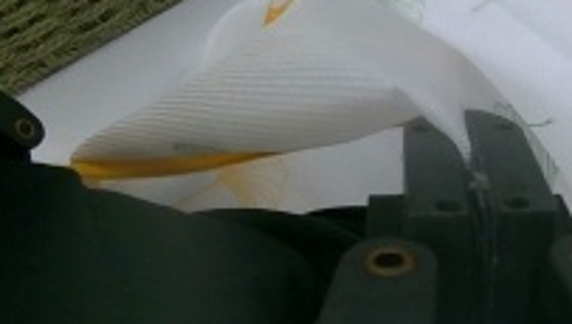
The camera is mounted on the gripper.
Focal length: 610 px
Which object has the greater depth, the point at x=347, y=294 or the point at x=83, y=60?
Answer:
The point at x=83, y=60 is further away.
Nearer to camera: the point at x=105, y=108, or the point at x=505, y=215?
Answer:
That would be the point at x=505, y=215.
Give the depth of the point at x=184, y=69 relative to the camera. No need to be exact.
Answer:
31cm or so.
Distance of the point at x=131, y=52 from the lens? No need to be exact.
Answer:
33cm from the camera.
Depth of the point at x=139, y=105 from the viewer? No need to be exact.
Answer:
Roughly 30cm from the viewpoint.
